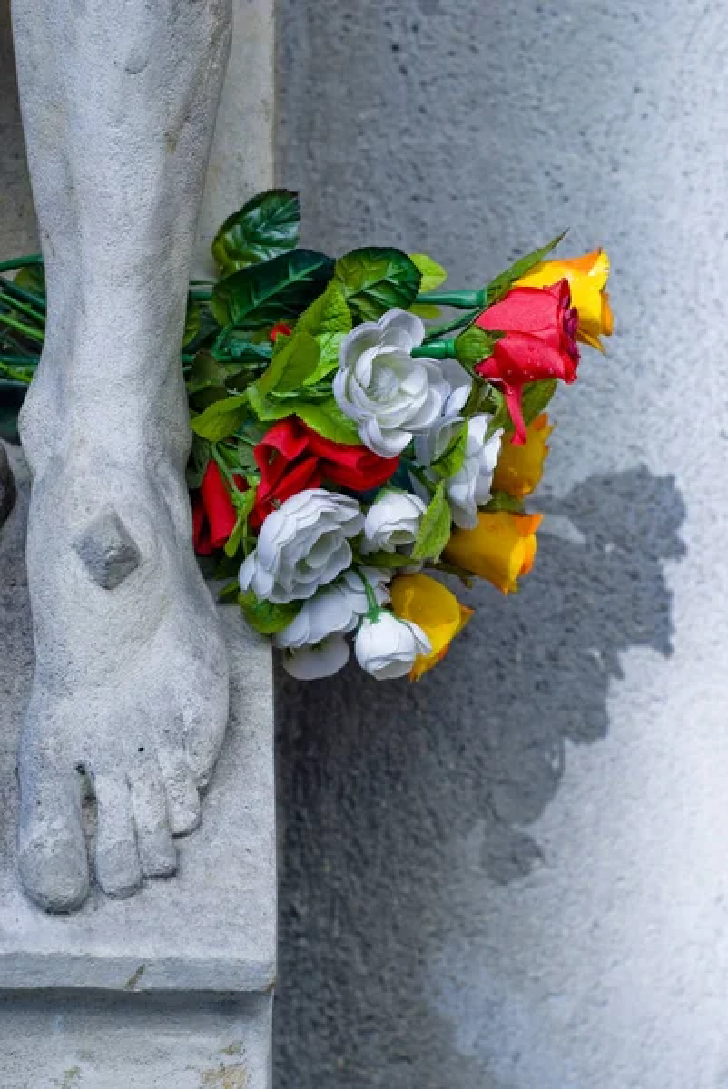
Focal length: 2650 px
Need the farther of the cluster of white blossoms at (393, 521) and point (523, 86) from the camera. Point (523, 86)
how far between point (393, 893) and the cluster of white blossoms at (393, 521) 0.43 m
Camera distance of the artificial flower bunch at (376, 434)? 1.38 m
